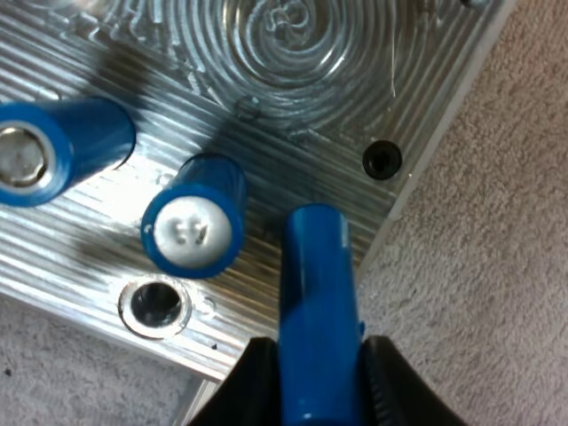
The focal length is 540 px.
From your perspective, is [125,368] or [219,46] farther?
[125,368]

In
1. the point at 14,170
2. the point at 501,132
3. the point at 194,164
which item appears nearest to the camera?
the point at 14,170

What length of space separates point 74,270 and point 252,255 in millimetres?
48

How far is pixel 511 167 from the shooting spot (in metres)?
0.208

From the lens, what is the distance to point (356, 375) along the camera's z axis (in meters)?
0.095

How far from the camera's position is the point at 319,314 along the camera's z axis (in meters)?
0.104

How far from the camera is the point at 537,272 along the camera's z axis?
220mm

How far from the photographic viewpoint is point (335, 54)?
0.138 m

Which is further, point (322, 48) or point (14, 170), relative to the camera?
point (322, 48)

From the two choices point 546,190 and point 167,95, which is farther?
point 546,190

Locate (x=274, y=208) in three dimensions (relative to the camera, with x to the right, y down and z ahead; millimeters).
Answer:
(-4, -4, 147)

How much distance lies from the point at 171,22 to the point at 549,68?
0.141 meters

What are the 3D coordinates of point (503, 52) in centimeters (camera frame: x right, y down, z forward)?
(7.7, -6.1, 19.8)

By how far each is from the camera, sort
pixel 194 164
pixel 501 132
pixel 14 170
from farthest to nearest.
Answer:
pixel 501 132, pixel 194 164, pixel 14 170

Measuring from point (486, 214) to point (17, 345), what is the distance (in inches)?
7.47

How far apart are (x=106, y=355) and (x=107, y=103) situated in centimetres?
12.0

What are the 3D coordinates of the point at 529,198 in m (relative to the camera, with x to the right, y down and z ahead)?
(0.093, -0.009, 0.212)

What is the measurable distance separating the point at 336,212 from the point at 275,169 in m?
0.022

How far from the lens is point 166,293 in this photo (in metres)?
0.151

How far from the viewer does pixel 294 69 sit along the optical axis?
5.44 inches

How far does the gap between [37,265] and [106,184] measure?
0.098 ft

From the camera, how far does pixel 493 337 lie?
226mm

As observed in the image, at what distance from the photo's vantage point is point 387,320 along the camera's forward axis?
0.221m
